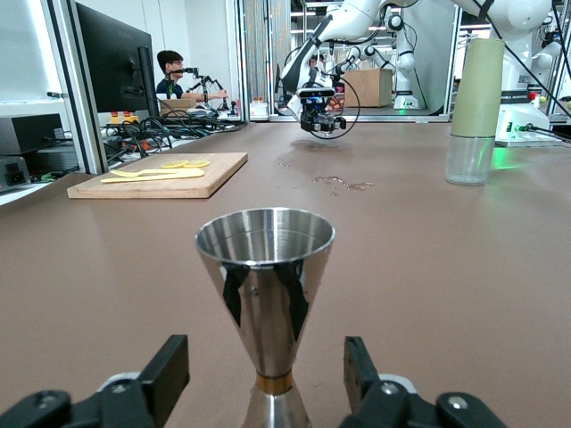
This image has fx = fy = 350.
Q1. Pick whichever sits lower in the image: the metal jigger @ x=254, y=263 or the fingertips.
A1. the fingertips

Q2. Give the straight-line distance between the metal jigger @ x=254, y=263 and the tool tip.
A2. 8.4 centimeters

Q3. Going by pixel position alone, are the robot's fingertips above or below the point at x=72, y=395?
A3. above

